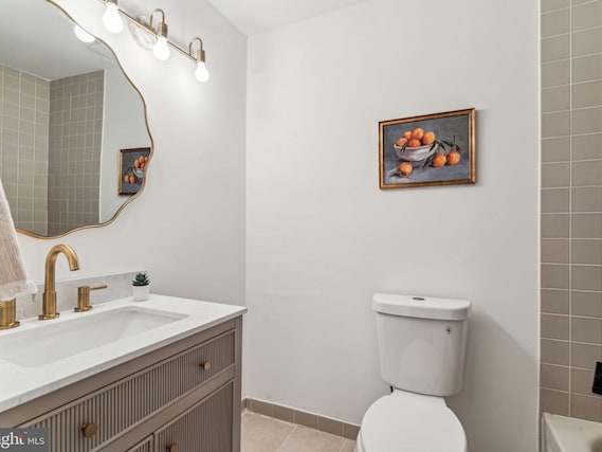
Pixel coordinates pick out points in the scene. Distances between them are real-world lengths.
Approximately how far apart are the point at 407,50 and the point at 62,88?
1.55 meters

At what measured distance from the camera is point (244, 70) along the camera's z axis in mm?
2143

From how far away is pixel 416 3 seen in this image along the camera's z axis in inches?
67.4

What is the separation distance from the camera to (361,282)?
1829mm

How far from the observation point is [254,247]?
2.14 m

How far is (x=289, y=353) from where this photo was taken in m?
2.02

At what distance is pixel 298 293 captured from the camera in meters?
2.00

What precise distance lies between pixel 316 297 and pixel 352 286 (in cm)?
23

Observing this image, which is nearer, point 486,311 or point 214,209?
point 486,311

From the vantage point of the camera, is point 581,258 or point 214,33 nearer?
point 581,258

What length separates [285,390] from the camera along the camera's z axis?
2027 millimetres

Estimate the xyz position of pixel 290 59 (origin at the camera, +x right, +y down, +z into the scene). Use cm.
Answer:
(-6, -100, 203)

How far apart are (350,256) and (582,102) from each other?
125cm

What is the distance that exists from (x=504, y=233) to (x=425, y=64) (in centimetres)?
93

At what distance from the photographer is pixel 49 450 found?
0.69 meters

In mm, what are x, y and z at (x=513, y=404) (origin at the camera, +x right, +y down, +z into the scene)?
(979, 822, 1505)

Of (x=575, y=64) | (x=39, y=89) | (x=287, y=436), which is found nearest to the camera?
(x=39, y=89)

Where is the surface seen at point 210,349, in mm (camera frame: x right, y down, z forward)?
(-292, 400, 1098)

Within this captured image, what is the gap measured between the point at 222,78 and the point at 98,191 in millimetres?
999

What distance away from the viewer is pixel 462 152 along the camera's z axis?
1590 millimetres

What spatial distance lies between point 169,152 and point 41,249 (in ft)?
2.20

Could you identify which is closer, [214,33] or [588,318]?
[588,318]

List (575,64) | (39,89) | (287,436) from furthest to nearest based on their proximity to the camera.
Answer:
(287,436), (575,64), (39,89)
